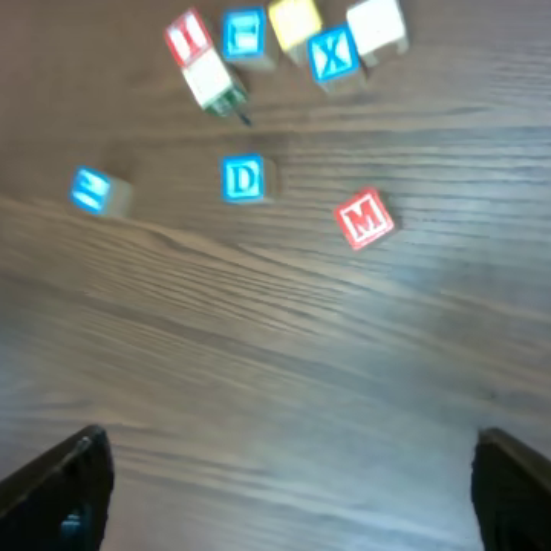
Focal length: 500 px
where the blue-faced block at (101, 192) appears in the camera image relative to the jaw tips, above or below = Above
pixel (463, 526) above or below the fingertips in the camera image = Below
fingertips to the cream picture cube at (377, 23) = 11 in
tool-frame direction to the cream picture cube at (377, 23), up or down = Up
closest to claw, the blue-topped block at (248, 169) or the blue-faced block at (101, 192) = The blue-topped block
